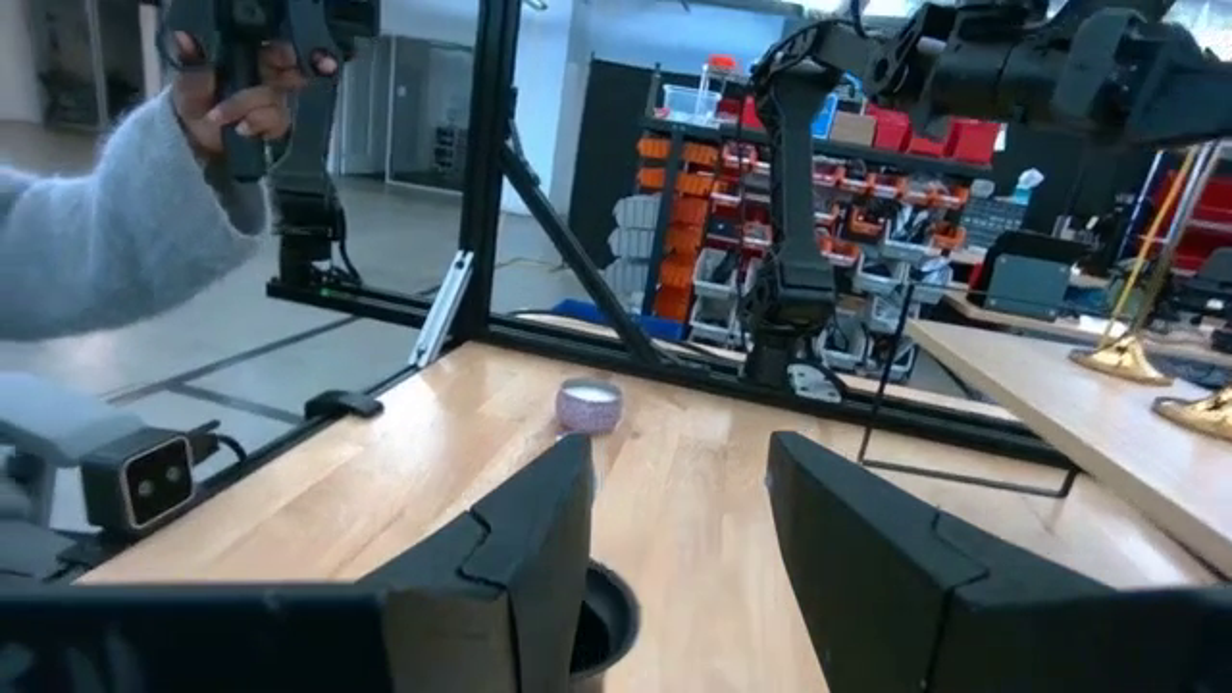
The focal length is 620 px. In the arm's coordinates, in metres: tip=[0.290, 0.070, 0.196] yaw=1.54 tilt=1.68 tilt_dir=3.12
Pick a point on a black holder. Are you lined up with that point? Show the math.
Black holder: at (601, 620)
Where the gripper would land if lowered vertically: (651, 612)
Offset right in the image ≈ -0.009 m
Offset up in the image ≈ 0.002 m
Image right, in the arm's axes = (cos(yaw), sin(yaw)) = (cos(1.54), sin(1.54)) = (0.031, 1.000)
Image up, in the arm's axes = (-sin(yaw), cos(yaw)) = (-1.000, 0.031)
Move = offset right * image right + offset up * image up = -0.009 * (0.031, 1.000) + 0.002 * (-1.000, 0.031) = (-0.002, -0.009) m
Target = tip + move = (0.290, 0.070) + (-0.002, -0.009) = (0.288, 0.061) m
Length of the move = sqrt((-0.002)^2 + (-0.009)^2) = 0.009 m
Lined up (within 0.02 m)? 0.009 < 0.02, so yes
